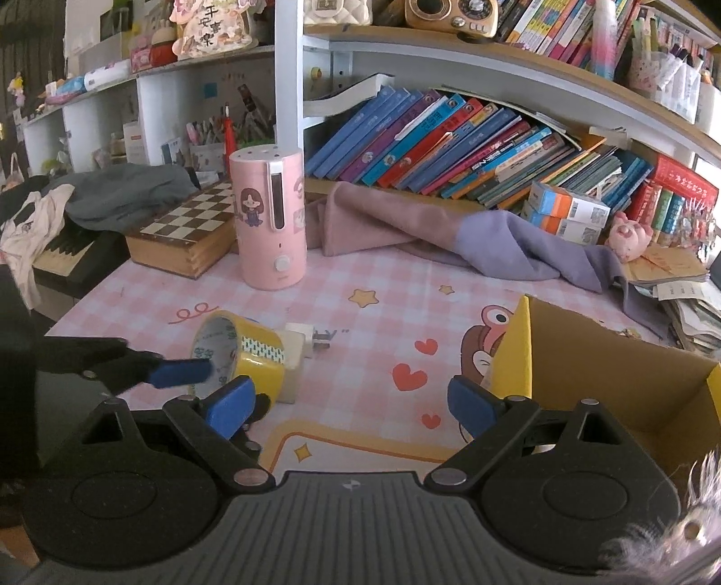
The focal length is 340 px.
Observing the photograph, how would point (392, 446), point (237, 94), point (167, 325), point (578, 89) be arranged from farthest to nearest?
point (237, 94) → point (578, 89) → point (167, 325) → point (392, 446)

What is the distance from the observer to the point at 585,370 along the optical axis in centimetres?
23.2

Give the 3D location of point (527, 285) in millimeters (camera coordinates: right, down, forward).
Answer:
(263, -21, 449)

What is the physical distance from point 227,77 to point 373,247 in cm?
68.2

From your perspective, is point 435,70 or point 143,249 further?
point 435,70

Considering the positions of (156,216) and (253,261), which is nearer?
(253,261)

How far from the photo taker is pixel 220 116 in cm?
76.4

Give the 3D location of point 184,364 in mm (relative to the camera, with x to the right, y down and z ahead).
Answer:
(-107, 42, 197)

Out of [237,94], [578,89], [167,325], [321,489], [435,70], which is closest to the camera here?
[321,489]

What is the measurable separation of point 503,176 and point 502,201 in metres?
0.047

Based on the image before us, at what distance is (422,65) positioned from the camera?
585 mm

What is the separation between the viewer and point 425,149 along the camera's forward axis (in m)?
0.532

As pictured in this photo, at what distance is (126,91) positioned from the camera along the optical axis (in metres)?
0.786

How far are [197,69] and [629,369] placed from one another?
107.4 cm

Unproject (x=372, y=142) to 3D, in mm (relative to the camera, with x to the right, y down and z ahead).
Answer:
(41, -281, 554)

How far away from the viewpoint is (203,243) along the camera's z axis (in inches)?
16.54

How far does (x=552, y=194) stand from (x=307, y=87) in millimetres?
477

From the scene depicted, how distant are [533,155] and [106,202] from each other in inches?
30.44

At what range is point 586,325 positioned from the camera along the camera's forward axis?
0.700 ft

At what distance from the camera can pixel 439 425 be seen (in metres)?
0.273

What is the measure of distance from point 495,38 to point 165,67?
0.649 m

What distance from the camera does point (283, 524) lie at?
42mm

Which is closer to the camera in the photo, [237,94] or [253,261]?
[253,261]
